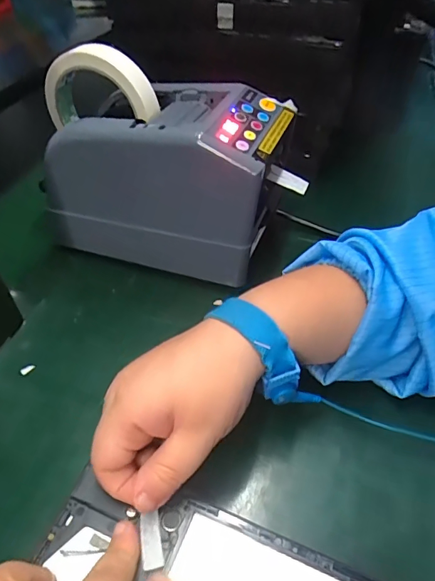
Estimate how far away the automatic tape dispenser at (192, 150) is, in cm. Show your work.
Edges: (52, 122), (307, 185)
Physical size ≈ 22.9 cm
Size in the image = √((307 - 52)² + (185 - 122)²) = 263 px
Focal length ≈ 420 px
Distance = focal length × physical size / size in the image = 420 × 22.9 / 263 = 36.6 cm
